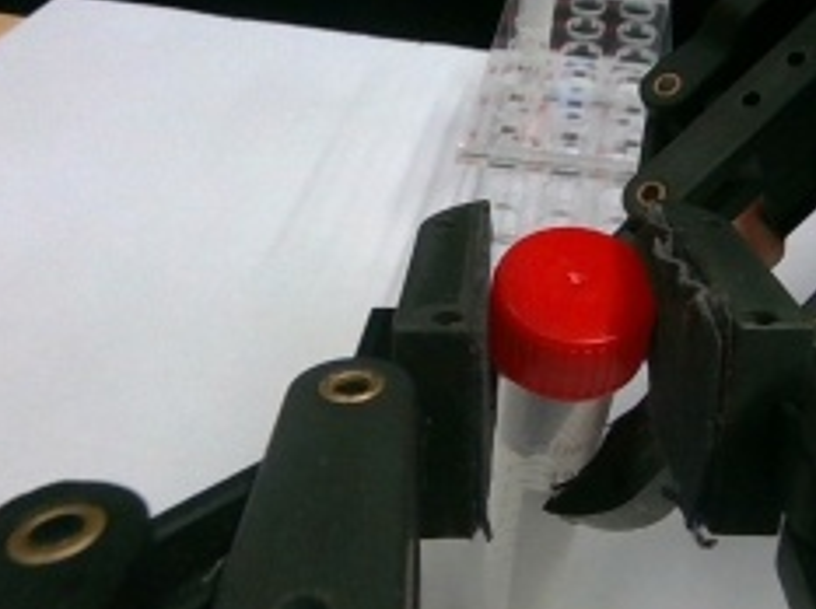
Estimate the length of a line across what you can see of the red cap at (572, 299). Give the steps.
Actual span ≈ 2.2 cm
Edge pixels: (572, 229), (572, 400)
Apparent span = 400 - 229 = 171 px
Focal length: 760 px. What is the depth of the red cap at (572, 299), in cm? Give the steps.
Distance = focal length · actual span / apparent span = 760 · 2.2 / 171 = 9.8 cm
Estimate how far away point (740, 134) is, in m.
0.133
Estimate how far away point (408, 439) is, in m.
0.064
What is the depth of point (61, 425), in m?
0.267
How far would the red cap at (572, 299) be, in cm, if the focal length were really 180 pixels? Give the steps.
Distance = focal length · actual span / apparent span = 180 · 2.2 / 171 = 2.3 cm
